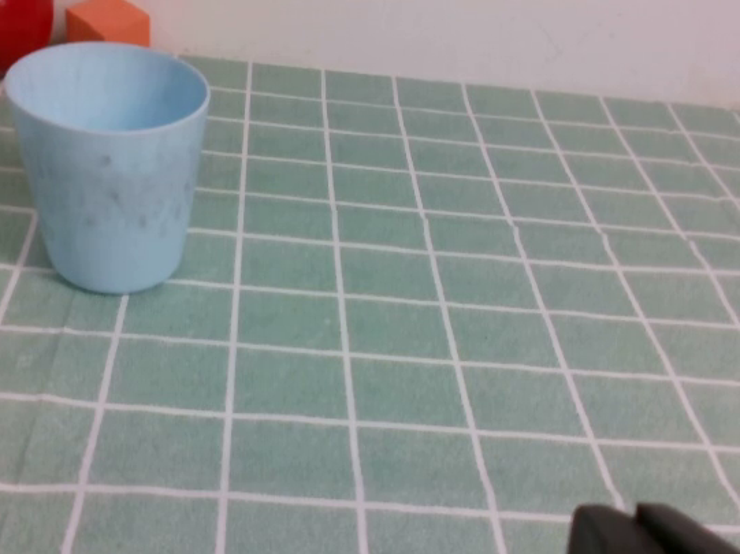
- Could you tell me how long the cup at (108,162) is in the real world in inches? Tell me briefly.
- Judging from the image, the cup at (108,162) is about 4.2 inches long.
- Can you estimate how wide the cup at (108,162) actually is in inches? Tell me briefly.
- The real width of the cup at (108,162) is roughly 2.8 inches.
